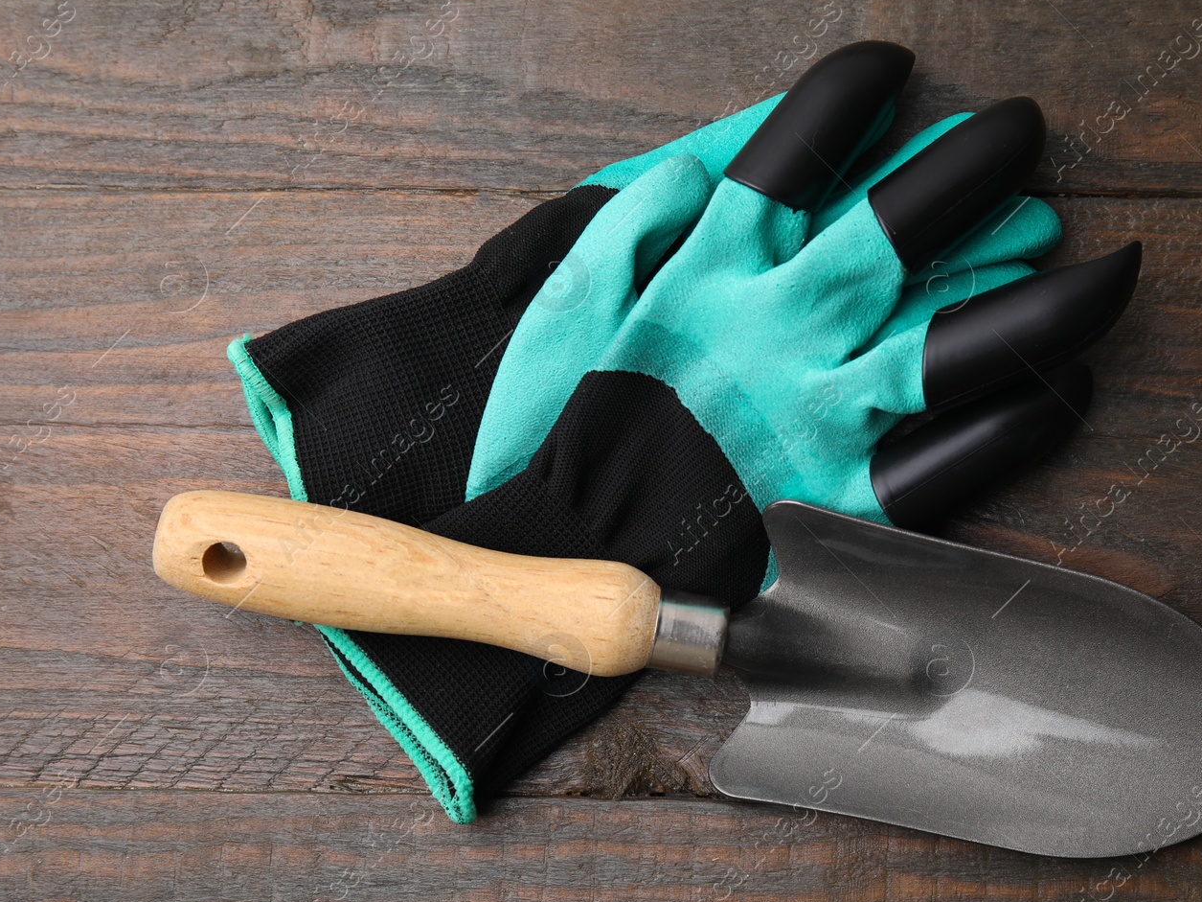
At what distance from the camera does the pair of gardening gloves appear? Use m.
0.344
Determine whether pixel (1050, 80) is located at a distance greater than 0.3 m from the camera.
yes
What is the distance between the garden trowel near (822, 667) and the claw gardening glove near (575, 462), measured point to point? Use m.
0.087
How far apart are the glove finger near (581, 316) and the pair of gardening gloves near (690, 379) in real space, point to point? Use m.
0.034
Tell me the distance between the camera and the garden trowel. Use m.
0.343
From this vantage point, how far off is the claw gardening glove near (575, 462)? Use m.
0.339
